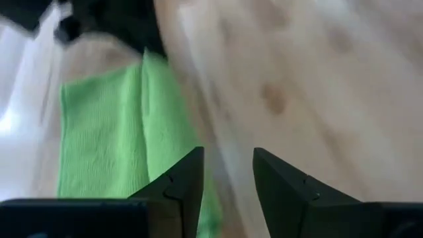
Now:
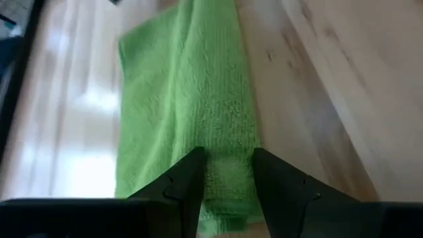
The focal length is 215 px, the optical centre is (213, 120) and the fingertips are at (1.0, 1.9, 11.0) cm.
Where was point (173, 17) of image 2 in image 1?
[119, 81]
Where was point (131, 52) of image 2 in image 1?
[74, 101]
